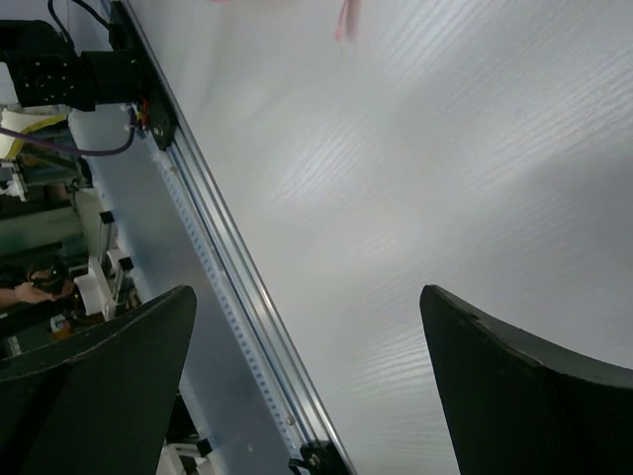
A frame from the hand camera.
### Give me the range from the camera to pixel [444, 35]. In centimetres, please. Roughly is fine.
Somewhere near 19 cm.

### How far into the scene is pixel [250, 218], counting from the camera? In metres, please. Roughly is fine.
It's roughly 0.40 m from the lens.

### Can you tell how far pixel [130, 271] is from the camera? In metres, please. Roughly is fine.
Roughly 0.88 m from the viewpoint.

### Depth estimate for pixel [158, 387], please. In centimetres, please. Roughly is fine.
Looks like 11 cm.

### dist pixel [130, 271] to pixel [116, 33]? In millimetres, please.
It's about 525 mm.

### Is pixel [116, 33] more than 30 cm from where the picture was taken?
yes

